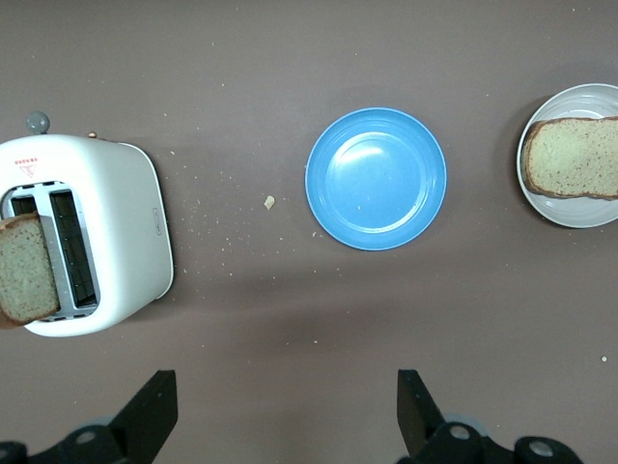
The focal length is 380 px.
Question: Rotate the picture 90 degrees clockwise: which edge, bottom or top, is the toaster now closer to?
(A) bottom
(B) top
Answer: (B)

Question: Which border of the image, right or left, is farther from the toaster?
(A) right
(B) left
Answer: (A)

